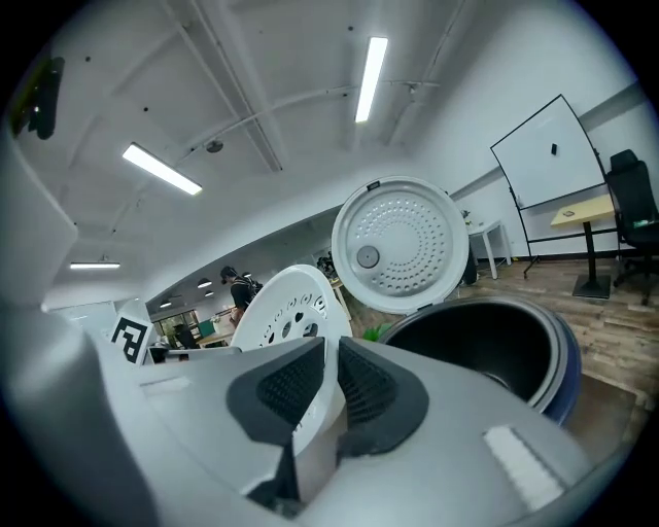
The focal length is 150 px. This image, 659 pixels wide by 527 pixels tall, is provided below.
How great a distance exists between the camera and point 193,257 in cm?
284.4

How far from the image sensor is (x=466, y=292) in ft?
5.831

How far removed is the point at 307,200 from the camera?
114.21 inches

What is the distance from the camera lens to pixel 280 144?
222.1 centimetres

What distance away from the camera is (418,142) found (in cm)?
240.3

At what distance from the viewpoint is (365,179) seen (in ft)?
9.514

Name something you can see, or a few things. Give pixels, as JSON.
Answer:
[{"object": "dark blue rice cooker", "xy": [563, 377]}, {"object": "dark inner pot", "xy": [485, 339]}]

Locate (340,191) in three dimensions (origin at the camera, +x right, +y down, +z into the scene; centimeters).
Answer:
(15.0, -142.1, 290.3)

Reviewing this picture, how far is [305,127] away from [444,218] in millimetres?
2946

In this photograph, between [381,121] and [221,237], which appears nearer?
[381,121]

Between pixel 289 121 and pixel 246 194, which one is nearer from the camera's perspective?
pixel 289 121

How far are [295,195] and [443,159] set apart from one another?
2.885 meters

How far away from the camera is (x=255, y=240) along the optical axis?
2.882 metres

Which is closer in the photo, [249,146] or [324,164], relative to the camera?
[249,146]

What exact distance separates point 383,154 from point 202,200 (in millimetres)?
4129

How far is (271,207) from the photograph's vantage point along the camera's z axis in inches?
113.65

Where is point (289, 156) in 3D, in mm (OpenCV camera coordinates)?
(-848, -2119, 2668)

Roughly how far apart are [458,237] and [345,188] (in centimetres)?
299.1
